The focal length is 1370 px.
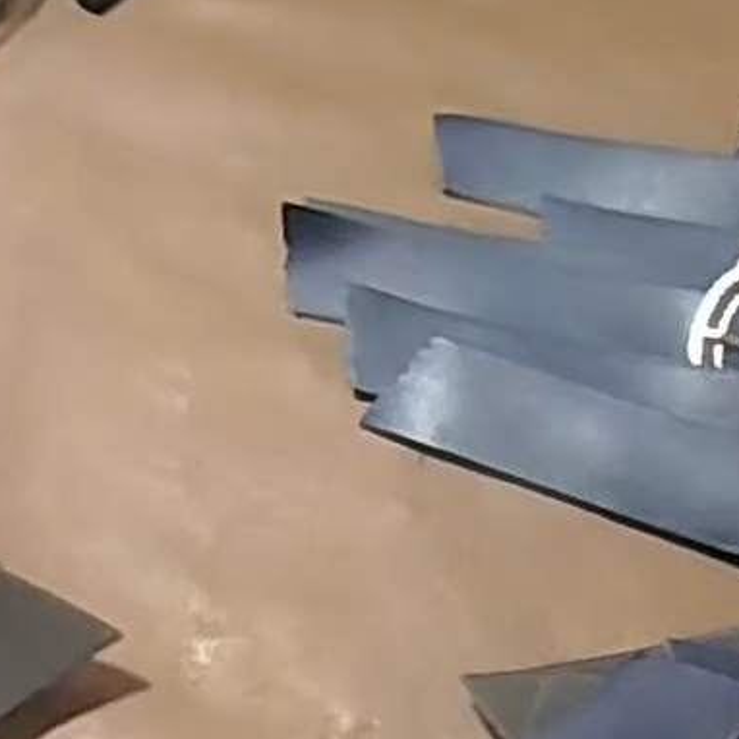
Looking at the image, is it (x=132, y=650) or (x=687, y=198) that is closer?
(x=132, y=650)

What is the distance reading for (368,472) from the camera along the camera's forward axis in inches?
14.61

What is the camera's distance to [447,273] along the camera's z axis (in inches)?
15.62

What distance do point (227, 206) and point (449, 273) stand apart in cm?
7.2

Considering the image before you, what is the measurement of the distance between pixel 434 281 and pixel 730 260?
8.7 centimetres

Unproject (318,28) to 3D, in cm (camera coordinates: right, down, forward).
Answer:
(-1.7, -11.3, 46.1)

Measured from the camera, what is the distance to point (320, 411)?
38.1 cm

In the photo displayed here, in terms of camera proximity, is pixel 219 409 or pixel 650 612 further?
pixel 219 409

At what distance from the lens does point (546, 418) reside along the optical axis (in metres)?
0.372

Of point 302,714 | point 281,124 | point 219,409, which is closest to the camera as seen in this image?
point 302,714

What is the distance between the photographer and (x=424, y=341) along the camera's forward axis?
0.384 meters

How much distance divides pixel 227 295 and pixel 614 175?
12.5cm

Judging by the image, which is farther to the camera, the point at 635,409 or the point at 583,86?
the point at 583,86

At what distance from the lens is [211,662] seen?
343 millimetres

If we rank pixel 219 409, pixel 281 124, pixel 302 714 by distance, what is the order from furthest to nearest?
pixel 281 124
pixel 219 409
pixel 302 714

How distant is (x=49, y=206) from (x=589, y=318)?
16.4 cm

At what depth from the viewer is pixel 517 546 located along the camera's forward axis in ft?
1.178

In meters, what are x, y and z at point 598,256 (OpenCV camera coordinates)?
(0.068, -0.034, 0.403)

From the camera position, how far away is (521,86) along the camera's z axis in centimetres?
44.6

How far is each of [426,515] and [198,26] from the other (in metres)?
0.193

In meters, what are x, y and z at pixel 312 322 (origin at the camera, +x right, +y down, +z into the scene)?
(-0.016, -0.013, 0.394)

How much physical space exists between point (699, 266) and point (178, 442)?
157 millimetres

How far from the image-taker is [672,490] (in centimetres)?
35.7
